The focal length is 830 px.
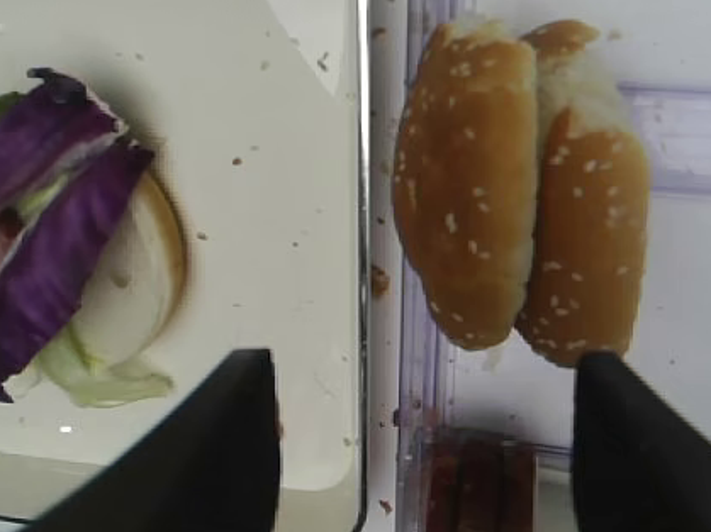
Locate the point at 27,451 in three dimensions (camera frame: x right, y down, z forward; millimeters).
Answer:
(-128, 72, 352)

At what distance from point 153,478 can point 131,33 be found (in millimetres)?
205

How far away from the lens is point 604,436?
10.1 centimetres

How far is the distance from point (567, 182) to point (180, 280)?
0.536 feet

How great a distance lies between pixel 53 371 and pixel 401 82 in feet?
0.51

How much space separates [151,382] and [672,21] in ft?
0.71

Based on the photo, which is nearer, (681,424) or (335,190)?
(681,424)

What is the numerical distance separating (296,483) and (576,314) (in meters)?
0.18

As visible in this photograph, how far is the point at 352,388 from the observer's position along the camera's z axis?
0.30m

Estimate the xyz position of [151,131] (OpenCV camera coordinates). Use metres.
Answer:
(-0.067, -0.045, 0.276)

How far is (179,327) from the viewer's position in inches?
12.14

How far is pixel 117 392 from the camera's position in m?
0.31

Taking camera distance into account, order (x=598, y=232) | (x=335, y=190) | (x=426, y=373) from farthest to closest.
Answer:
(x=426, y=373) → (x=335, y=190) → (x=598, y=232)

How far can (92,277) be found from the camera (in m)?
0.29

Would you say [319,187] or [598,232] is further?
[319,187]

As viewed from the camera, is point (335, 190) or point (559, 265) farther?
point (335, 190)

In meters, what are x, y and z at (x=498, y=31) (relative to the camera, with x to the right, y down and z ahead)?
(0.031, -0.051, 0.175)

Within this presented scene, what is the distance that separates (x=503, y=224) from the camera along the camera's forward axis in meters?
0.16

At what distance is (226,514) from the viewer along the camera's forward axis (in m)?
0.10

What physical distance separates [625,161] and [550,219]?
0.02 m

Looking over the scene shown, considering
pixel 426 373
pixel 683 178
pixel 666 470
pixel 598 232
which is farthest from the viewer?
pixel 426 373

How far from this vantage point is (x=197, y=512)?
8.9cm

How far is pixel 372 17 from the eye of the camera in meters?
0.24
